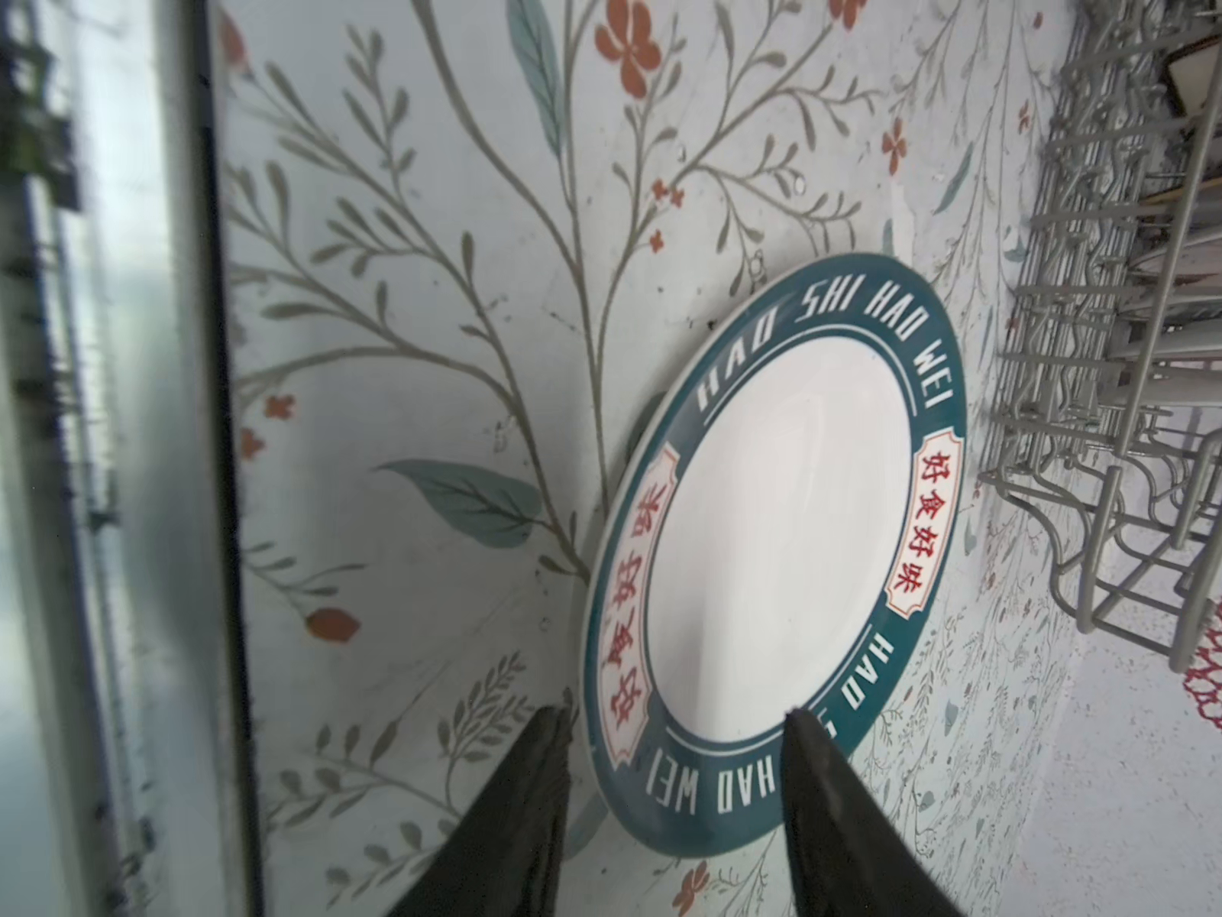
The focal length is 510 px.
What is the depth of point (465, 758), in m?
0.118
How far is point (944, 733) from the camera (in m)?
0.345
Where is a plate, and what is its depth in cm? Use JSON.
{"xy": [775, 545], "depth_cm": 16.5}
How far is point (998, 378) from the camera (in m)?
0.269
